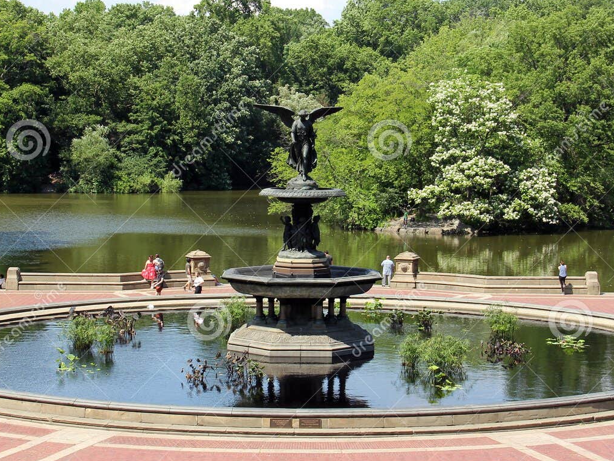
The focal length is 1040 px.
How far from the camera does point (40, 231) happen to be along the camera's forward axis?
2641 inches

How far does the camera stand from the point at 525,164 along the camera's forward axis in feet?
228

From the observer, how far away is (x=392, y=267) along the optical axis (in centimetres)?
4088

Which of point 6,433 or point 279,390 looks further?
point 279,390

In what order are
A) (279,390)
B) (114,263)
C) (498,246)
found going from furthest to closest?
(498,246) > (114,263) > (279,390)

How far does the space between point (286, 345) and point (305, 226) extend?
321 cm

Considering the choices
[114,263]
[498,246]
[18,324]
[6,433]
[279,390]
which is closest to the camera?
[6,433]

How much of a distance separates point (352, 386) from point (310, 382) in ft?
3.43

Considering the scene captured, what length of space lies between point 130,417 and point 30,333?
11.1 meters

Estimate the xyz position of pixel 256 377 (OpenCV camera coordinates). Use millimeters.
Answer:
(-1146, 3349, 23652)

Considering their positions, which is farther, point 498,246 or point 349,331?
point 498,246

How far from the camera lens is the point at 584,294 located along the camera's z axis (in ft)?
126

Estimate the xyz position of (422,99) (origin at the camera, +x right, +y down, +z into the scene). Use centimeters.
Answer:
(798, -899, 7175)

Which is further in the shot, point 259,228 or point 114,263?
point 259,228

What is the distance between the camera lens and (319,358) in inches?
1007

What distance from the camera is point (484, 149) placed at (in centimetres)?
6904

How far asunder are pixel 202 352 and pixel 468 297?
1326 cm

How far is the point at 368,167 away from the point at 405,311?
38.7 meters

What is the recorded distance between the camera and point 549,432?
64.8ft

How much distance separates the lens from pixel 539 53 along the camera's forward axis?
72.4m

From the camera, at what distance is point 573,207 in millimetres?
70217

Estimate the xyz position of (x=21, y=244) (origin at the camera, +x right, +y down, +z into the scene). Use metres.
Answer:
(-16.45, 0.83, 59.72)

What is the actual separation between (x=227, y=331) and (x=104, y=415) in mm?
10198
